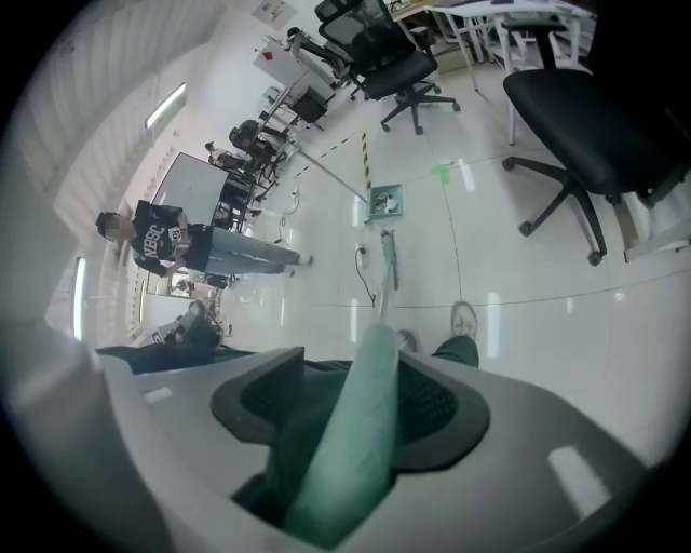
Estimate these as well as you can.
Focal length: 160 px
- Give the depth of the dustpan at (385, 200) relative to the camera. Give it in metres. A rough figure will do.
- about 1.06 m
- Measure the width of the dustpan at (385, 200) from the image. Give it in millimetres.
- about 232 mm
